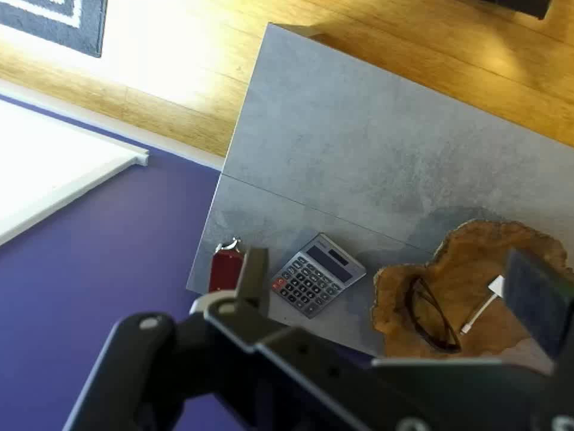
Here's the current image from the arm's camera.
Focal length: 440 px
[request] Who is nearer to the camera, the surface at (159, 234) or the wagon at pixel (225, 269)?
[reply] The wagon at pixel (225, 269), by the look of it.
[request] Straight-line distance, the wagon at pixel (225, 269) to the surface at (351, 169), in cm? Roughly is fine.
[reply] 25 cm or so.
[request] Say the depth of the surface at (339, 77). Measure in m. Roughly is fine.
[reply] I'd estimate 0.59 m.
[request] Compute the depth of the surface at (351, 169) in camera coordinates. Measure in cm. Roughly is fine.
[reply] Close to 64 cm.
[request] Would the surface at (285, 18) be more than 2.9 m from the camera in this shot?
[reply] no
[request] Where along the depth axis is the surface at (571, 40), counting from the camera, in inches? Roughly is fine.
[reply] Roughly 48 in.
